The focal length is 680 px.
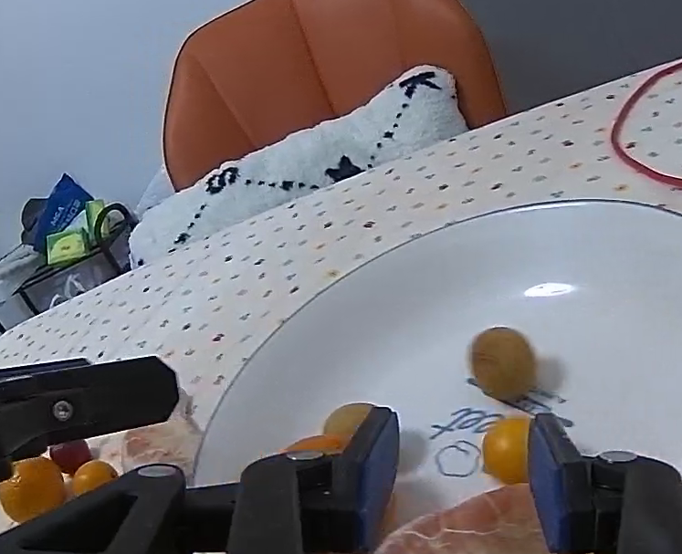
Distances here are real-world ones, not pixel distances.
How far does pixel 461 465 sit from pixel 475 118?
707mm

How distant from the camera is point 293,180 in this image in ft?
2.88

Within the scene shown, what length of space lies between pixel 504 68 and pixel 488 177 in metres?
1.52

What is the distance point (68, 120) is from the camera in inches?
81.11

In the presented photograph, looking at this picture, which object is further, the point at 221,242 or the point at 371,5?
the point at 371,5

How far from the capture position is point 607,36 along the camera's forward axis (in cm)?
173.2

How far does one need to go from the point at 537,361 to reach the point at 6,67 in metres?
2.23

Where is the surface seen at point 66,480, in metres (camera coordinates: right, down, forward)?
(-0.160, 0.114, 0.354)

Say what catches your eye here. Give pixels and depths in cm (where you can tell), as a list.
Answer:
- pomelo segment (487, 551): 17.2 cm
- brown fruit (503, 360): 24.4 cm
- small orange fruit (508, 448)
- plate (624, 245): 25.3 cm

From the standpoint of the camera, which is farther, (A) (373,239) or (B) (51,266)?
(B) (51,266)

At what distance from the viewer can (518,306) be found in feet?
0.93

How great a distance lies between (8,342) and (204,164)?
0.41 meters

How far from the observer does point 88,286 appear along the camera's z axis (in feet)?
6.89

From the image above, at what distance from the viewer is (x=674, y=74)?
1.483 ft

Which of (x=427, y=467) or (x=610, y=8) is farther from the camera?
(x=610, y=8)

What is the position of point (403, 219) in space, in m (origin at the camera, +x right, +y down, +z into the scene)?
(0.041, -0.038, 0.446)

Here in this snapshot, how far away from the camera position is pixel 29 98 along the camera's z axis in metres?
2.04

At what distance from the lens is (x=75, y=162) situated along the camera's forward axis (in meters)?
2.14
